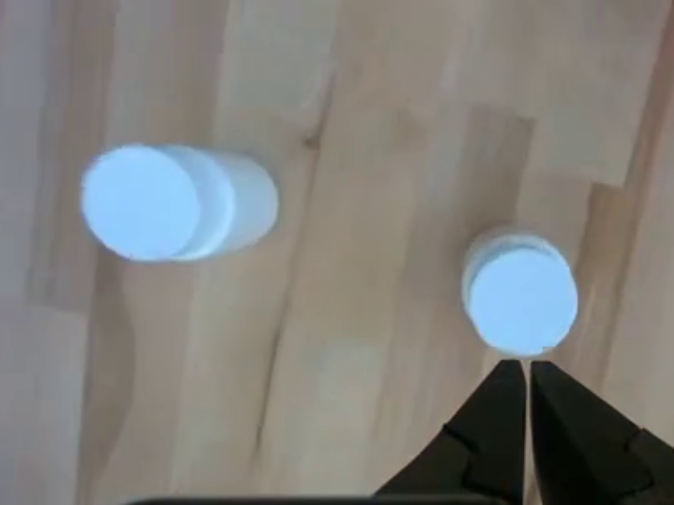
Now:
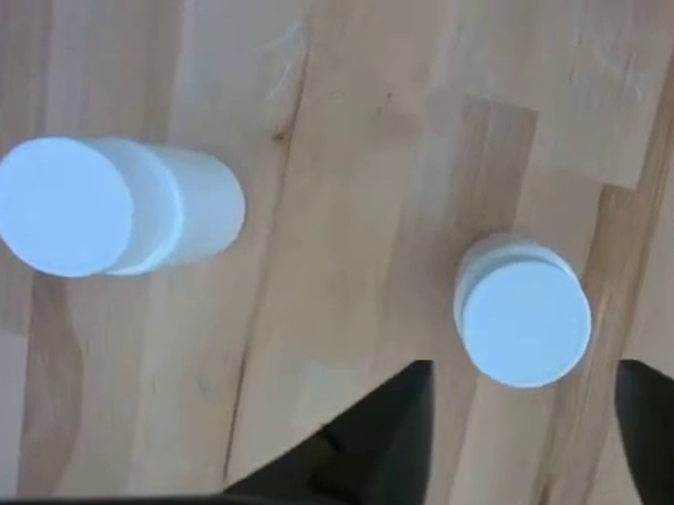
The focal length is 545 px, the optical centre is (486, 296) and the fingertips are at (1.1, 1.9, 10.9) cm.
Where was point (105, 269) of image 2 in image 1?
[172, 255]
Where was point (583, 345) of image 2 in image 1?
[571, 320]
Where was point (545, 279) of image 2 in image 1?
[539, 265]
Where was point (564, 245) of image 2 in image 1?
[558, 236]
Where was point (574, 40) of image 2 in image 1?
[568, 55]
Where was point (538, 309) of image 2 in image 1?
[534, 289]
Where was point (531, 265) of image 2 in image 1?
[527, 254]
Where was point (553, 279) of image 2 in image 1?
[546, 266]
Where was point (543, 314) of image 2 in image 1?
[538, 293]
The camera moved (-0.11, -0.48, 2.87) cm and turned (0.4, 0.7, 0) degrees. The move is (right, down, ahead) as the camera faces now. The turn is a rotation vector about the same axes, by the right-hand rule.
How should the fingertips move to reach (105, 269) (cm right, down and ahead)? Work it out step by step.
Same point in image 1: (172, 255)
Lens distortion: small
Without the rotation = (172, 255) rotated by (-0.4, -0.7, 0) degrees = (163, 259)
Parallax in x = 163 − 105 = 58 px
Pixels from centre = 163 − 486 = -323 px
Depth = (focal length × move right − pixels from centre × move ahead) / parallax = (545 × (-0.11) − (-323) × 2.87) / 58 = (-59.95 − (-927.01)) / 58 = 867.06 / 58 = 14.9 cm
Right of the camera ≈ -10.6 cm
Down from the camera ≈ -0.8 cm
From the fingertips = (right, down, depth) − fingertips = (-10.6, -0.8, 14.9) − (1.1, 1.9, 10.9) = (-11.7, -2.7, 4.0) cm
Would the fingertips close on that exact spot? no
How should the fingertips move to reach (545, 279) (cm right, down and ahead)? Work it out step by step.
Same point in image 1: (539, 265)
Lens distortion: small, but the parallax is too slight for a reliable depth
Estimated depth ≈ 14.9 cm
Right of the camera = (x − centre x) × depth / focal length = (545 − 486) × 14.9 / 545 = 1.6 cm
Down from the camera = (y − centre y) × depth / focal length = (279 − 296) × 14.9 / 545 = -0.5 cm
From the fingertips = (right, down, depth) − fingertips = (1.6, -0.5, 14.9) − (1.1, 1.9, 10.9) = (0.5, -2.4, 4.0) cm
Would the fingertips close on that exact spot? no
